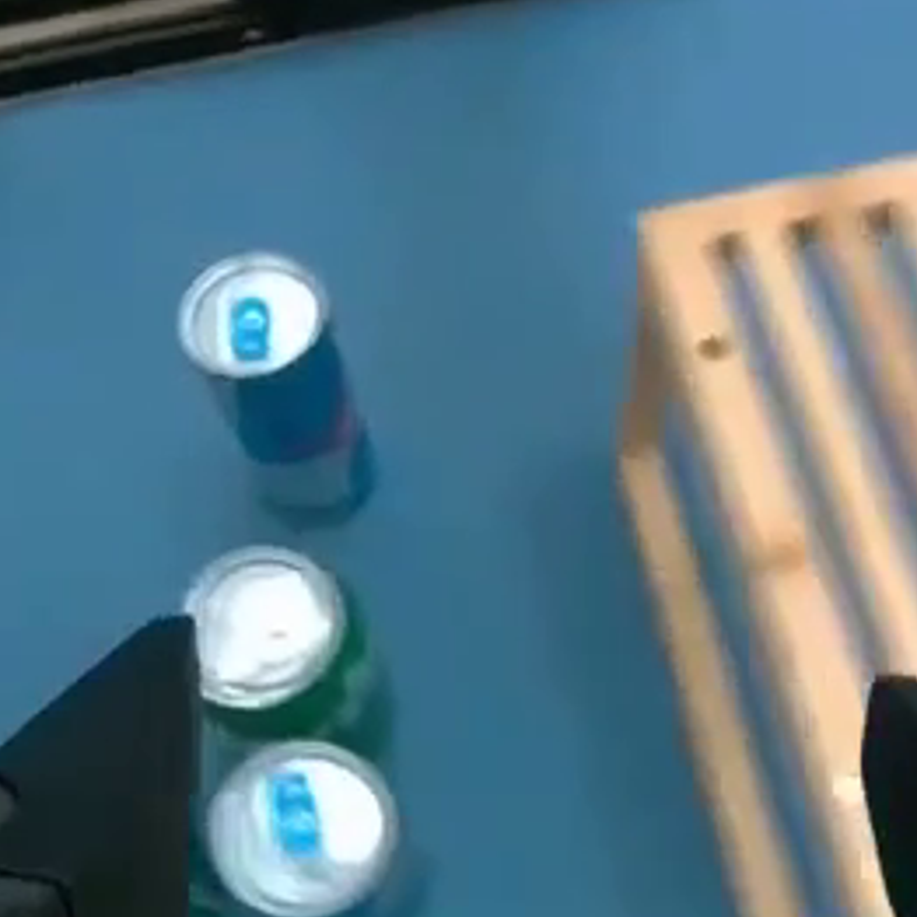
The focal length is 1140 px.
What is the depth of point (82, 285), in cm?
56.6
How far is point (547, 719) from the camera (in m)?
0.472
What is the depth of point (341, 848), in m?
0.334
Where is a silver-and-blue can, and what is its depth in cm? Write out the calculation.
Location: (253, 306)
Opposite edges: (230, 414), (340, 360)
Size in the image = sqrt((340 - 230)^2 + (414 - 360)^2) = 123 px
Real size: about 4.5 cm
Distance = focal length * real size / size in the image = 1140 * 4.5 / 123 = 41.7 cm
